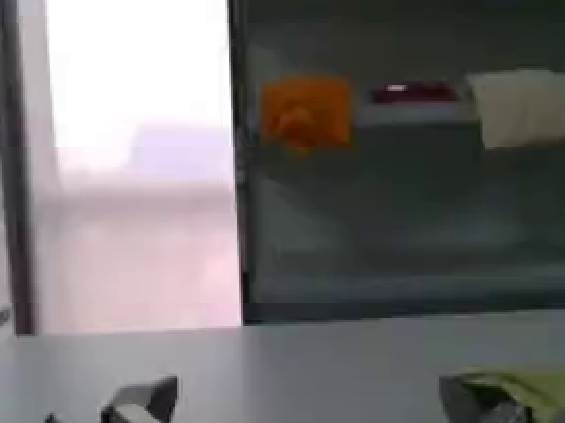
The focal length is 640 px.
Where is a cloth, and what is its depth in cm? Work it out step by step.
Location: (525, 111)
Opposite edges: (519, 70), (524, 143)
Size in pixels = √((524 - 519)² + (143 - 70)²) = 73 px
Actual size ≈ 15.1 cm
Depth = focal length × actual size / size in pixels = 640 × 15.1 / 73 = 132.4 cm
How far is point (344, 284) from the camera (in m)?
1.33
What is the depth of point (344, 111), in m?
1.30
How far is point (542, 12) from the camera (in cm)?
166.7
